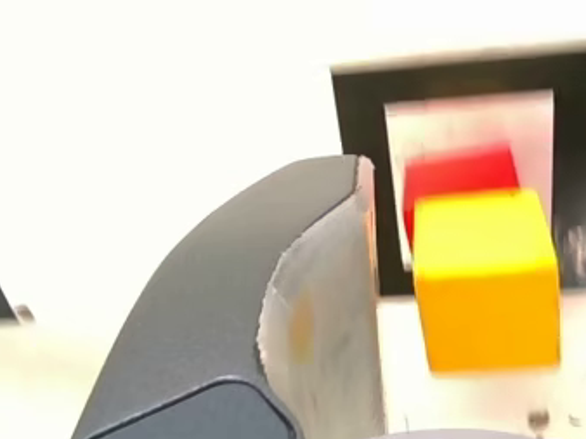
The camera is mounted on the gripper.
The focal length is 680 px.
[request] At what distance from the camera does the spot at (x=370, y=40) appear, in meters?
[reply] 0.238 m
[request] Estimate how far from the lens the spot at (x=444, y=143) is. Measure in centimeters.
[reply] 25.2 cm
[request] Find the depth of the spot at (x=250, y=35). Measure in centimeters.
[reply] 24.5 cm
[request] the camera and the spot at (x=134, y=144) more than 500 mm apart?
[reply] no
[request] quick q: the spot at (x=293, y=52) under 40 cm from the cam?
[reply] yes
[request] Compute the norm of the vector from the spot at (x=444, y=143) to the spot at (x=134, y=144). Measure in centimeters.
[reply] 12.2 cm
